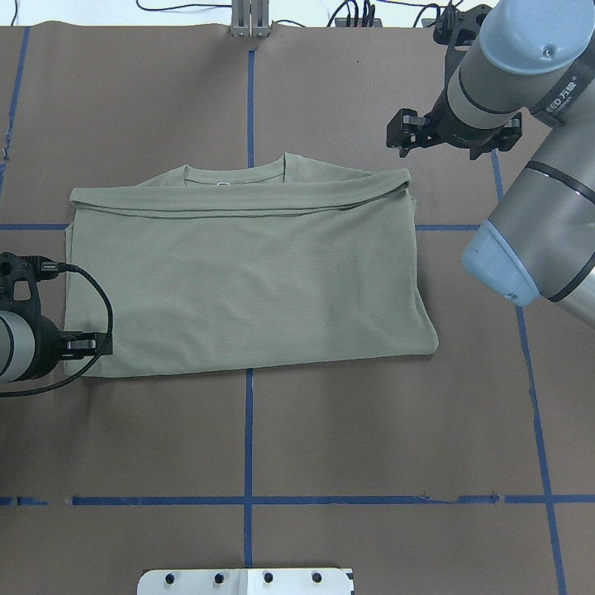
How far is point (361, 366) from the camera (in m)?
0.823
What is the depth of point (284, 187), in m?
0.905
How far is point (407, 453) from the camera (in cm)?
78.6
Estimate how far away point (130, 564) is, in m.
0.731
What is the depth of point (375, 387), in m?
0.816
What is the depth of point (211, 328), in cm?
82.5
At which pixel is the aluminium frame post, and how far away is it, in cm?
(249, 17), 99.0 cm
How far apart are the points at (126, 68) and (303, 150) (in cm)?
34.9
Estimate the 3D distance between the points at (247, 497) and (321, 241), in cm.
38.4
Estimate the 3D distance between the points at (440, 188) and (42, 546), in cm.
77.2
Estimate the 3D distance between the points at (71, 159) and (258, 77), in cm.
34.6
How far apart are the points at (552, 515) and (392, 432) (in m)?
0.228
